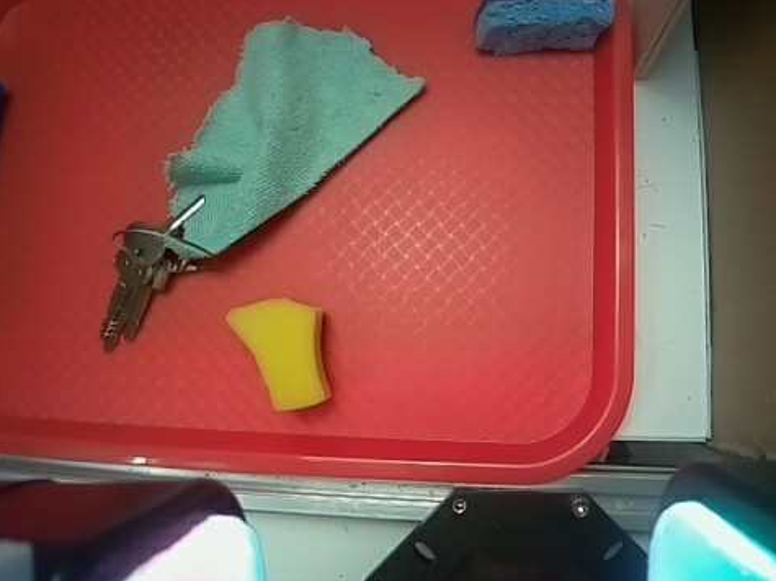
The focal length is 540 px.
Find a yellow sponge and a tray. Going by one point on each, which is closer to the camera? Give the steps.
Yellow sponge: pixel (283, 350), depth: about 25.8 cm
Tray: pixel (605, 245), depth: about 28.6 cm
Compare the depths: 25.8 < 28.6
Closer to the camera: yellow sponge
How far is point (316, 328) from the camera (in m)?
0.26
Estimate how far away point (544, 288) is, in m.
0.29
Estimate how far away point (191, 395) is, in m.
0.29
